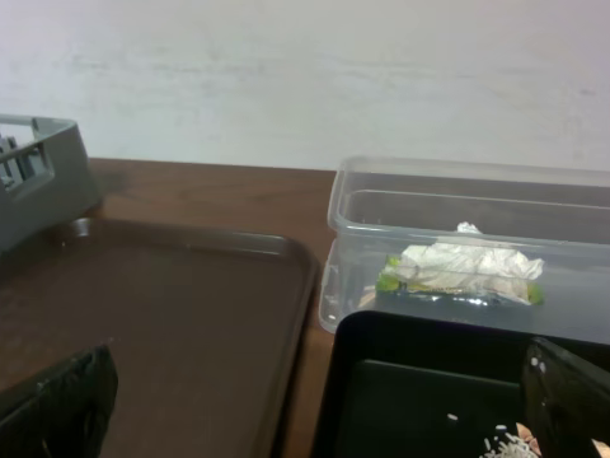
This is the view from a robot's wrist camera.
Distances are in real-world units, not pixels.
Query: What is the Euclidean distance between the point at (576,238) and the point at (404,233)?
Result: Around 7.9 inches
Query: What is the Euclidean distance between the point at (586,300) and the point at (29,206)?
Result: Around 21.3 inches
Query: What is the Euclidean distance between the point at (113,66) and the point at (164,218)?
Result: Around 10.1 inches
Query: How far into the scene is the point at (586,300), counting from the camera?
Result: Around 13.8 inches
